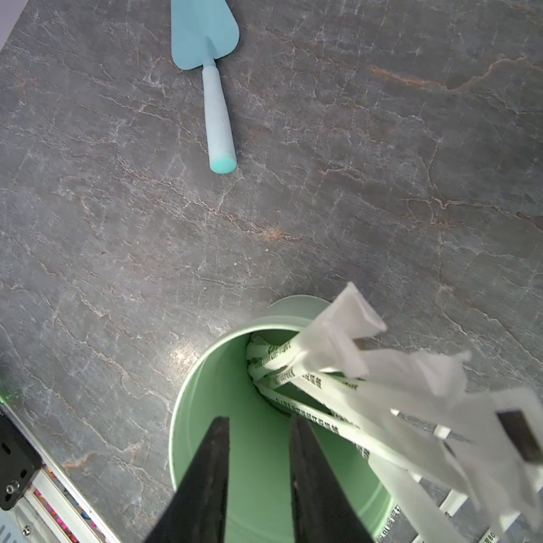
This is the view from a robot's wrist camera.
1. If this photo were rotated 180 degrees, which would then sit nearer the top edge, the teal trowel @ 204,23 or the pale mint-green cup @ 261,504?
The pale mint-green cup.
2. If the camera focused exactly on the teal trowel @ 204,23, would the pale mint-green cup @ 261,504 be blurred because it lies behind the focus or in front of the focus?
In front of the focus.
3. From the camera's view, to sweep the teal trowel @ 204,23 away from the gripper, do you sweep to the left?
Yes.
